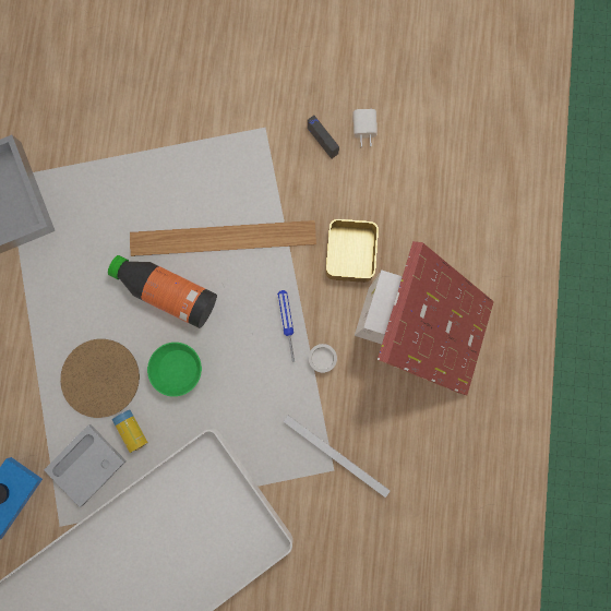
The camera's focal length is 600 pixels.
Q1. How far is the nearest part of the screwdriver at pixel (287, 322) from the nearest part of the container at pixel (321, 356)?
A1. 0.019 metres

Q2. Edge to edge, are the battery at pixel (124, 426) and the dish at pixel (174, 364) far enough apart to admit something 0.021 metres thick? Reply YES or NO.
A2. YES

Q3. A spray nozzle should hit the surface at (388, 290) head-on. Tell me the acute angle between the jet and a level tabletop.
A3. 90 degrees

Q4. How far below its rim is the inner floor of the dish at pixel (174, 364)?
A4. 0.020 metres

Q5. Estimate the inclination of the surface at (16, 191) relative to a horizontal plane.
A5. 0 degrees

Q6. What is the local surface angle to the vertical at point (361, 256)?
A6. 90 degrees

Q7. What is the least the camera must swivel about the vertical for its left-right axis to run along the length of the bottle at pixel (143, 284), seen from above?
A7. 26 degrees

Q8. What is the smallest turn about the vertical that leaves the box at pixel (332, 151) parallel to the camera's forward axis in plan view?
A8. 34 degrees

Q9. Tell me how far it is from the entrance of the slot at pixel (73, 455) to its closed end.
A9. 0.008 metres

